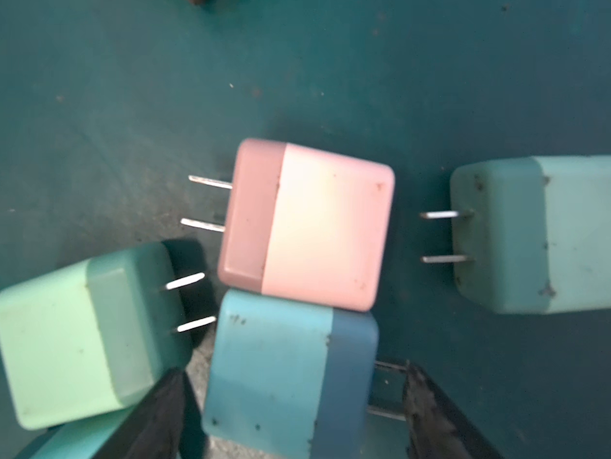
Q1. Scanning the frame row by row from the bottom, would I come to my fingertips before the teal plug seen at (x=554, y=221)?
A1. Yes.

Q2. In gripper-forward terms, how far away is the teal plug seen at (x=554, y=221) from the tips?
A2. The teal plug seen at (x=554, y=221) is 0.020m ahead.

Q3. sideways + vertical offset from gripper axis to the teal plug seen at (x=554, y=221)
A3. Go 0.070m to the right and 0.044m up.

